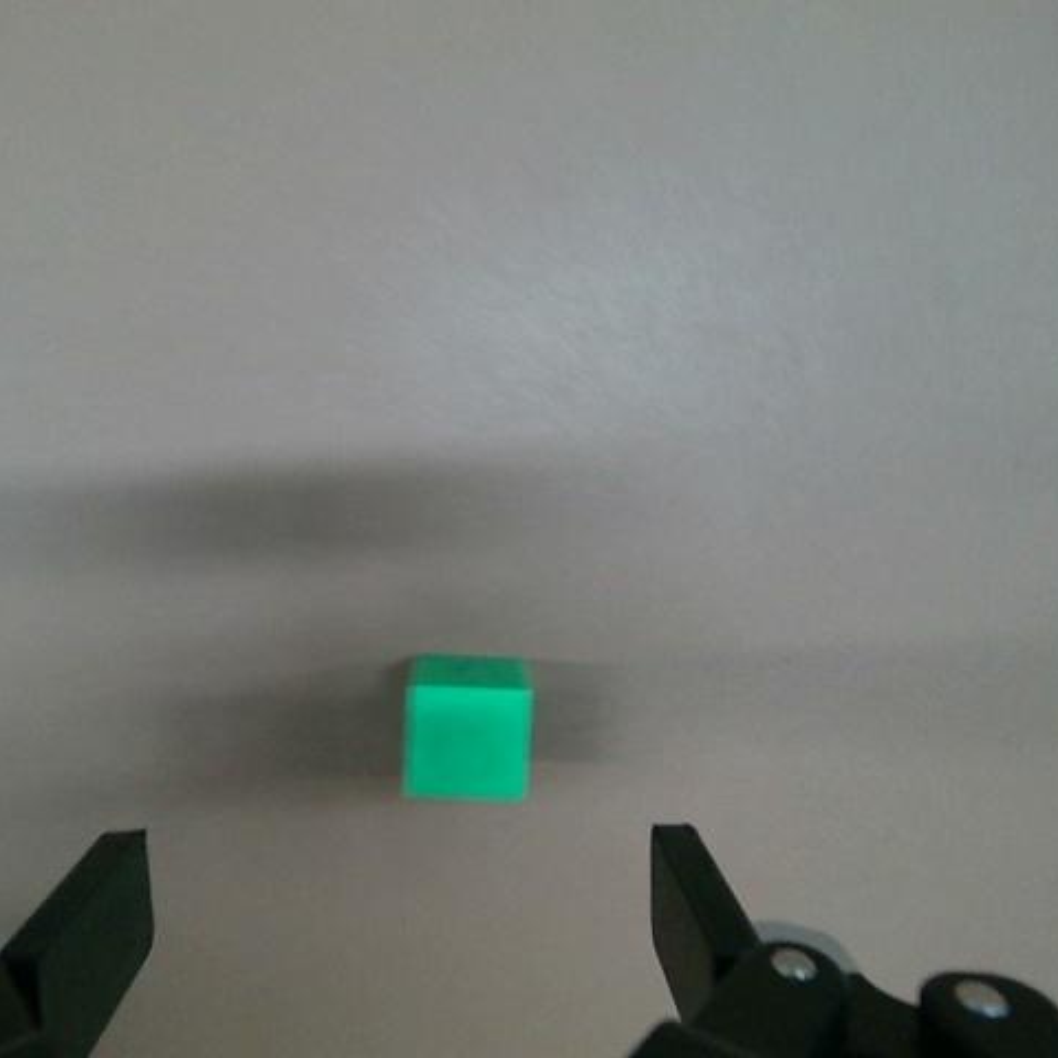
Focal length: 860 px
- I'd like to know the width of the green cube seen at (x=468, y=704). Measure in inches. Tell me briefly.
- The real width of the green cube seen at (x=468, y=704) is roughly 1.4 in.
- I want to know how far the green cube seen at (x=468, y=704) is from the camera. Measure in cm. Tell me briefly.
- The z-distance from the camera to the green cube seen at (x=468, y=704) is 24.8 cm.
